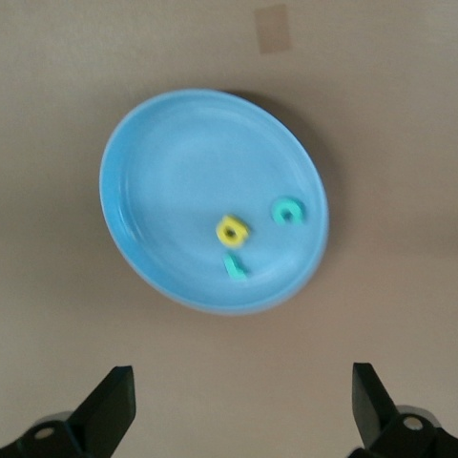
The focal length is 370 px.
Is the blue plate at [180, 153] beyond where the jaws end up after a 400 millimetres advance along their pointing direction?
no
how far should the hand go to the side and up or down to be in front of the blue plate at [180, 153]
64 millimetres to the left / 116 millimetres up
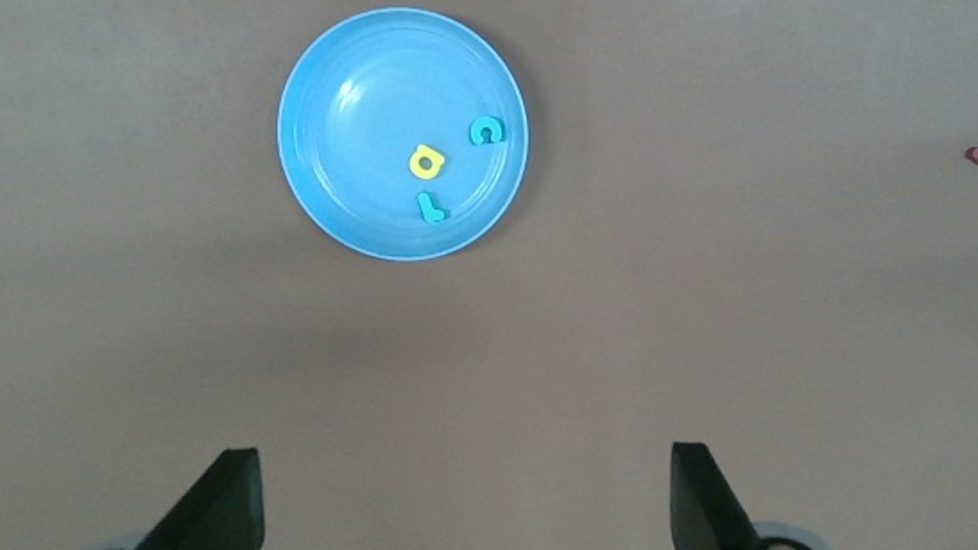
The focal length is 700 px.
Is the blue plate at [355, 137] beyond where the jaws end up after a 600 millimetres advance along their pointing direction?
no
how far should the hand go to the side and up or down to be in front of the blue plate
119 millimetres to the left / 77 millimetres up
